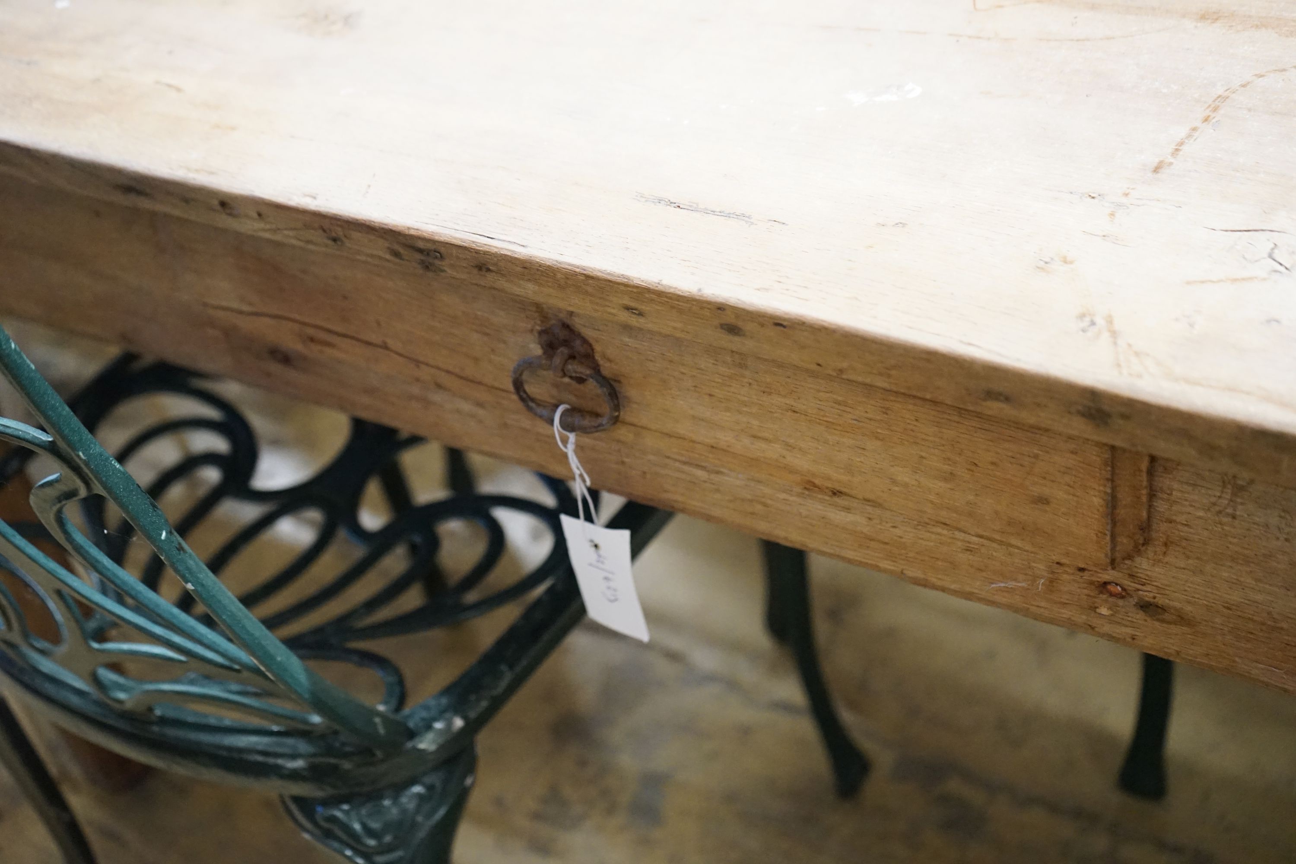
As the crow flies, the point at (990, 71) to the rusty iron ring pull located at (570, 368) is 23 centimetres.
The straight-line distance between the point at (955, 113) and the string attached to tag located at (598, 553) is 26 centimetres.
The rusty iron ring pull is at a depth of 79 centimetres.
